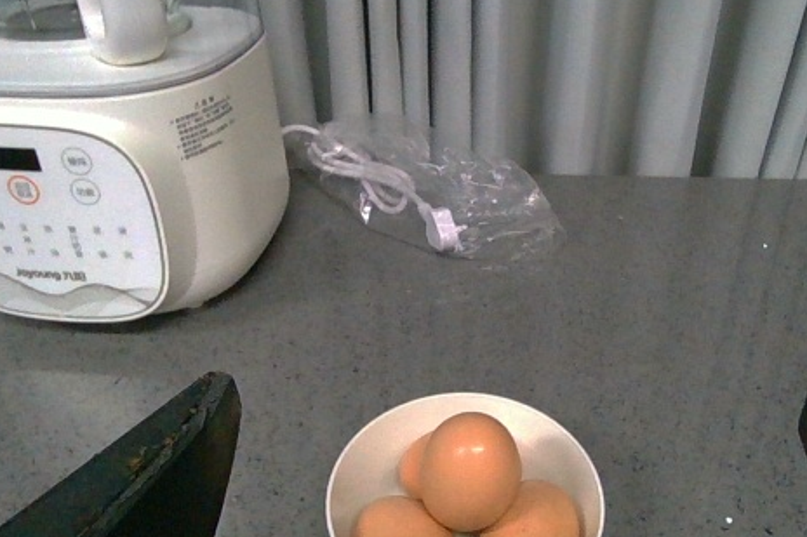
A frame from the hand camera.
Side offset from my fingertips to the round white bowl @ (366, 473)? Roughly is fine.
Left 5 centimetres
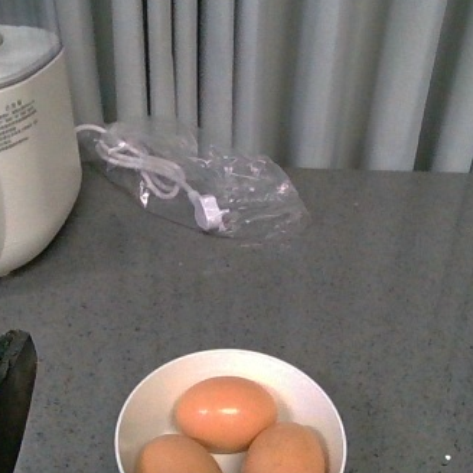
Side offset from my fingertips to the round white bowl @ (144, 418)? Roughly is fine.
Left 5 centimetres
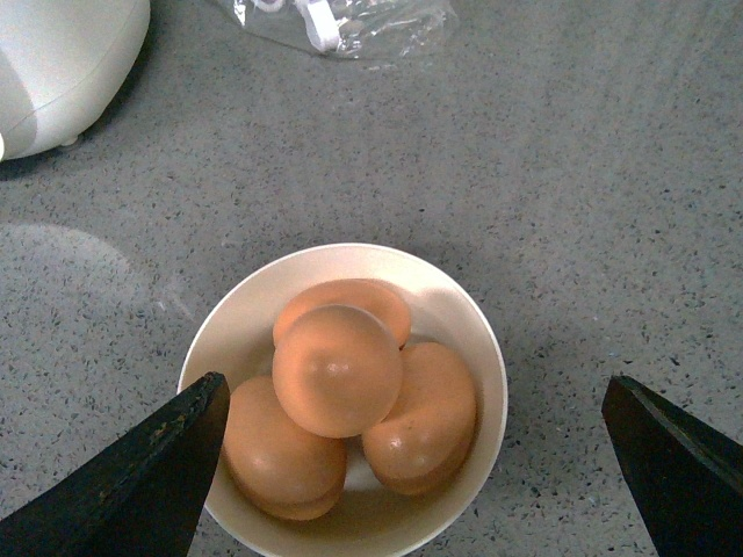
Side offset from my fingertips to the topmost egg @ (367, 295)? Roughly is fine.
Left 1 centimetre
